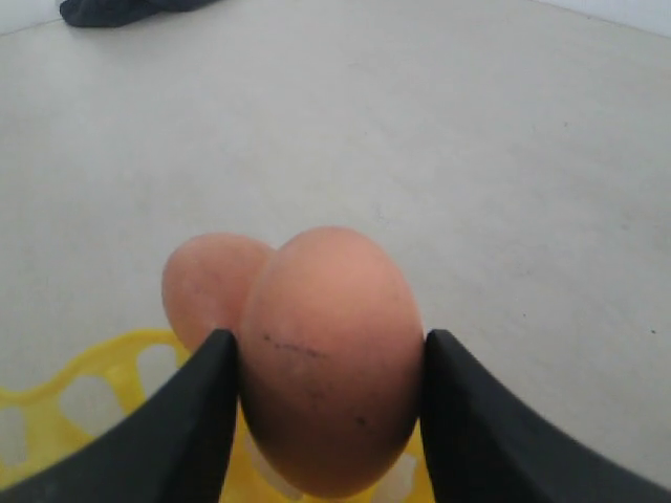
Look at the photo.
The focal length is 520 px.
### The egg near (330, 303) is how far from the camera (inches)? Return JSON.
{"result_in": 4.0}

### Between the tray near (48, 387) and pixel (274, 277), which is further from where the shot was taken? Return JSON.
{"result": "tray near (48, 387)"}

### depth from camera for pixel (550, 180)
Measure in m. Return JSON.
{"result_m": 0.281}

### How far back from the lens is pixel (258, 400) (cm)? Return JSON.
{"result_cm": 10.2}

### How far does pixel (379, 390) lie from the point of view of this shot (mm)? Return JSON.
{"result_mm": 98}

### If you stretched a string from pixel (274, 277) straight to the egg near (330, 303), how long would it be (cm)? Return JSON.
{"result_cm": 1.5}

